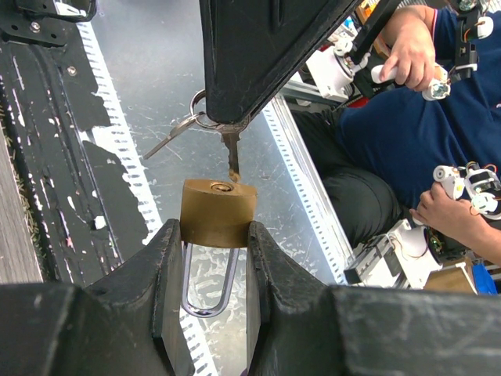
Input: What does the brass padlock at x=219, y=203 measure across?
Output: 30 millimeters.
Input: Give the depth of the brass padlock at x=219, y=203 relative to the camera.
Output: 132 millimeters.
